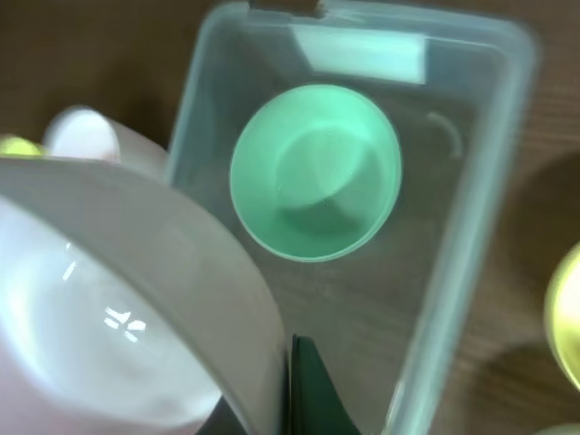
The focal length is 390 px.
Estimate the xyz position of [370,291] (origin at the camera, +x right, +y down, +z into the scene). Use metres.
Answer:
(0.061, 0.057, 0.305)

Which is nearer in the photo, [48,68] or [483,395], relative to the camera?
[483,395]

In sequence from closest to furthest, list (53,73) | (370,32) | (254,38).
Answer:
1. (370,32)
2. (254,38)
3. (53,73)

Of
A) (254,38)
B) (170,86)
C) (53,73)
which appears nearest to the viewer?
(254,38)

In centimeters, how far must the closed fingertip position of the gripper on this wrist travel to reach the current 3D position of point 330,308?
22.8

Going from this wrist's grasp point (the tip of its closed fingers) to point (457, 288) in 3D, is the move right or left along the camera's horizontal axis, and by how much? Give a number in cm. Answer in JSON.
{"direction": "right", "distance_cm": 9.3}

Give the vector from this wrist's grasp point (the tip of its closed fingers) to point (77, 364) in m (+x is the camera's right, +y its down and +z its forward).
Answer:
(-0.075, 0.021, 0.048)

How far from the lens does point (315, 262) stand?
32.2 cm

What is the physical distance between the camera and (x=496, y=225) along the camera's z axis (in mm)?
276

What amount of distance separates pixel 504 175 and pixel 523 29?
102mm

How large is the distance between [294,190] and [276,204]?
2.0 centimetres

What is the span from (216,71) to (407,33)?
11.8 centimetres

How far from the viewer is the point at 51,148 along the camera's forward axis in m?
0.33

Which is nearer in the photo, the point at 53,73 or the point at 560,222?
the point at 560,222

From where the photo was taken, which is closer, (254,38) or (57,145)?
(254,38)

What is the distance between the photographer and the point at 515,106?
0.20m

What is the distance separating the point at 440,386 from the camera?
0.28 metres

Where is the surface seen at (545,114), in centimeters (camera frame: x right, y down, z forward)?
(17.1, -6.9, 26.9)

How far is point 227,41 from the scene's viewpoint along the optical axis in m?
0.25

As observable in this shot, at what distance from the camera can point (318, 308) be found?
0.32m

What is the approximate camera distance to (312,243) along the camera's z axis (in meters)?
0.31

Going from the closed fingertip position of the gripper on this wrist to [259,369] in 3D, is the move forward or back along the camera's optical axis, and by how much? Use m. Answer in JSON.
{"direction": "back", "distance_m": 0.021}

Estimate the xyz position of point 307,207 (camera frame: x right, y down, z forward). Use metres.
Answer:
(0.014, -0.008, 0.321)

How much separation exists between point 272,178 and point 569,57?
0.726ft

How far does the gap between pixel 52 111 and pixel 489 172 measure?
464 mm

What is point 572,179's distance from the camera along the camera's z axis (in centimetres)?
26.2

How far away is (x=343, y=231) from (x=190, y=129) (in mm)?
138
